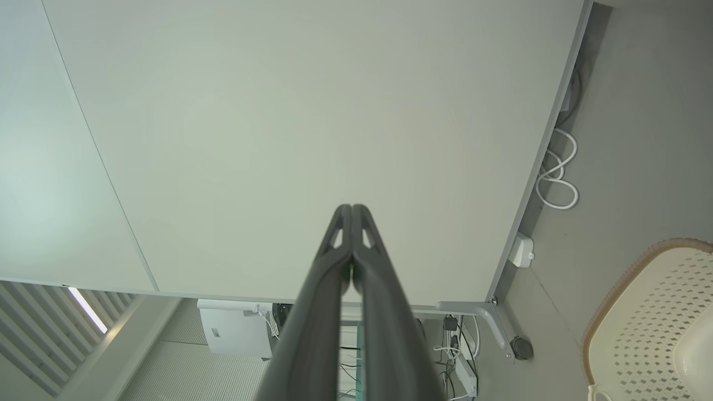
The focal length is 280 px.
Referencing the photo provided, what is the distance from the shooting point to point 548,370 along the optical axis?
0.717 metres

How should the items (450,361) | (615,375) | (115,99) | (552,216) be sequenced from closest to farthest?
(615,375), (115,99), (552,216), (450,361)

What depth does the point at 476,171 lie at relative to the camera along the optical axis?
70.0 centimetres

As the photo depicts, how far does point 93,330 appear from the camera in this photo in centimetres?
222.6

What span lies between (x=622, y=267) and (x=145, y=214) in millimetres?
1195

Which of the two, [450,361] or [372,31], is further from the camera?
[450,361]

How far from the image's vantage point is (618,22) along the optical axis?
20.25 inches

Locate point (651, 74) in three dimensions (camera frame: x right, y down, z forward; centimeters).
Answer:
(53.1, -21.9, 45.3)

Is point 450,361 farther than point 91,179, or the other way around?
point 450,361

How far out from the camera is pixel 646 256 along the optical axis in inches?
12.57

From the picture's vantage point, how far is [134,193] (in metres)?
0.771

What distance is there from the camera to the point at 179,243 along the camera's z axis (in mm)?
859

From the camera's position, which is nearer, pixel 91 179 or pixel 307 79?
pixel 307 79

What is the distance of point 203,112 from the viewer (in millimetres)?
649

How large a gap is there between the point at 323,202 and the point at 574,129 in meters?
0.657

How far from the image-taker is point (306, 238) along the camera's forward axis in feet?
2.729

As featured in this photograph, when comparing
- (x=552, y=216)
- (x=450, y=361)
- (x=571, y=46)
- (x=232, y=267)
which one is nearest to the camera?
(x=571, y=46)

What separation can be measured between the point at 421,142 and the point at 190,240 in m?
0.756

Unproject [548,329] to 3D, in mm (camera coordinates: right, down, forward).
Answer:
(532, 362, 727)

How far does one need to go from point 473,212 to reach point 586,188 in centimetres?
25.9

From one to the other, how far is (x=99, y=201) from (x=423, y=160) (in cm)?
94.7

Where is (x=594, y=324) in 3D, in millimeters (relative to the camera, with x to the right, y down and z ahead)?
(364, 193, 396)

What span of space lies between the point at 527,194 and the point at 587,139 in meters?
0.187
